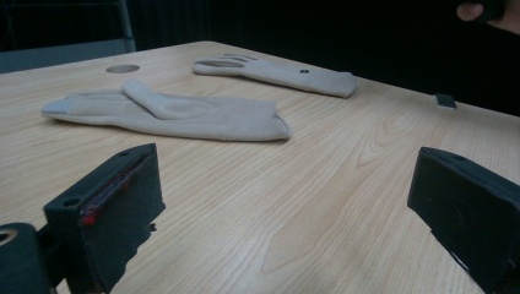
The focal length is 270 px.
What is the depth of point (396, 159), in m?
0.238
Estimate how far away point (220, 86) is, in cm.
37.5
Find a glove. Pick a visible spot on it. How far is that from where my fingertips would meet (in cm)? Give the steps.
Where the fingertips would meet: at (282, 164), depth: about 11.4 cm
Glove: at (325, 82), depth: about 37.6 cm
Forward = object depth - fingertip depth = 37.6 - 11.4 = 26.2 cm
Right of the fingertips: about 8.3 cm
Down from the fingertips: about -9.9 cm
Distance = sqrt(forward^2 + right^2 + down^2) = sqrt(26.2^2 + 8.3^2 + (-9.9)^2) = 29.2 cm
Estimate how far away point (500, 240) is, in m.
0.061
